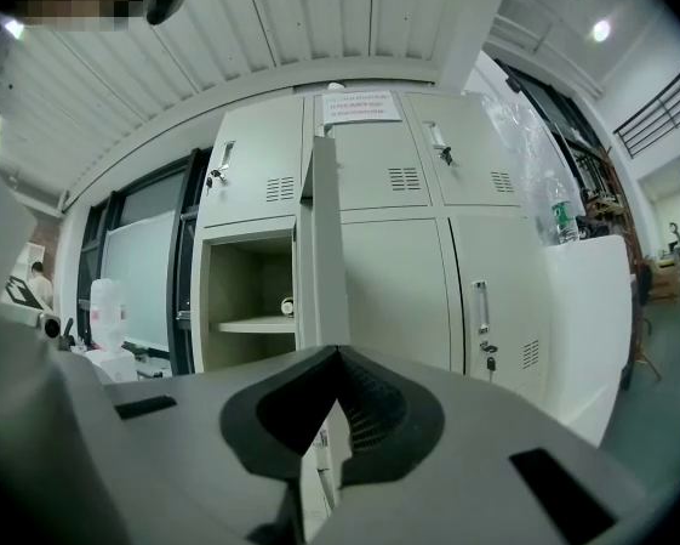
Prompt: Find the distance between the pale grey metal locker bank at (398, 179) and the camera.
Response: Depth: 37.2 cm.

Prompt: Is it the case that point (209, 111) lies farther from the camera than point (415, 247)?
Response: Yes

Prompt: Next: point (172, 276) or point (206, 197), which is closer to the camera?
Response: It looks like point (206, 197) is nearer.

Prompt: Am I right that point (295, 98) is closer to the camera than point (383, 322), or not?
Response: No

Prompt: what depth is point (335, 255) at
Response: It's 12.3 cm away.

